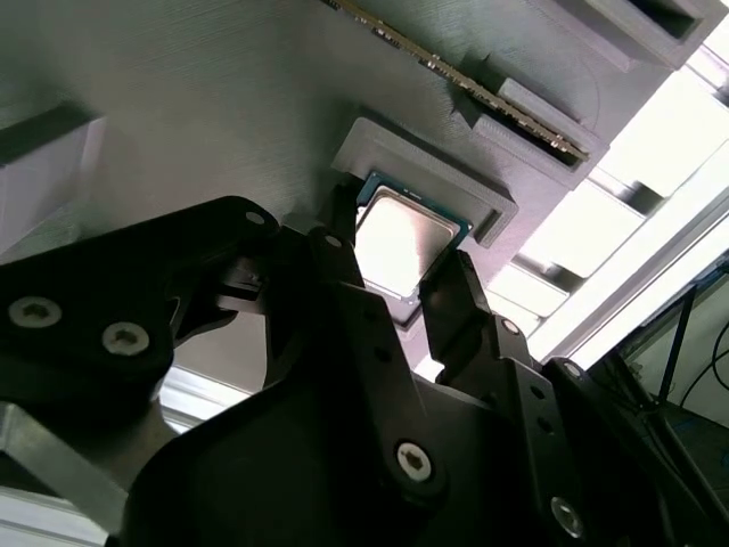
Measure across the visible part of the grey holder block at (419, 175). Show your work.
True size: about 5.8 cm
Opposite edges: (346, 137), (509, 222)
Apparent size = sqrt((509 - 346)^2 + (222 - 137)^2) = 184 px
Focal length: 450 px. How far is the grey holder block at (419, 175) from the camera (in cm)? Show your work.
Distance from the camera = focal length * true size / apparent size = 450 * 5.8 / 184 = 14.2 cm
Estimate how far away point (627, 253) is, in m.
0.17
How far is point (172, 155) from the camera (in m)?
0.14
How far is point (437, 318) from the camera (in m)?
0.14
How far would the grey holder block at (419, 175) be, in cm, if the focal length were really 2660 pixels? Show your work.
Distance from the camera = focal length * true size / apparent size = 2660 * 5.8 / 184 = 83.8 cm
